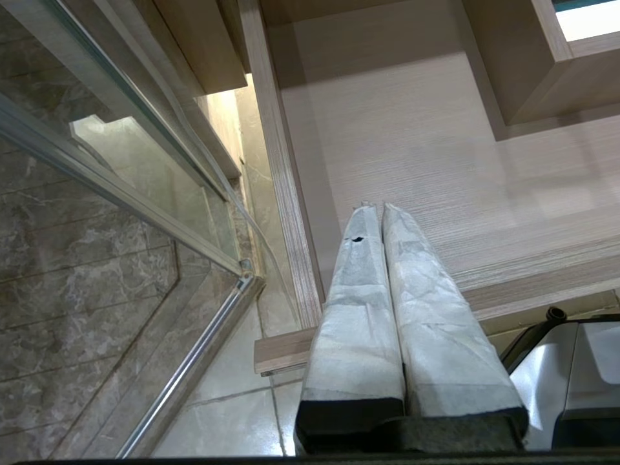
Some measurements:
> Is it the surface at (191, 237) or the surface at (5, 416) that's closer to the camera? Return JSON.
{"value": "surface at (191, 237)"}
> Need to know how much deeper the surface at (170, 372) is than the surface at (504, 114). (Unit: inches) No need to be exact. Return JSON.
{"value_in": 7}
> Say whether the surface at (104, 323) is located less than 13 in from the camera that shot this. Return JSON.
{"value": false}
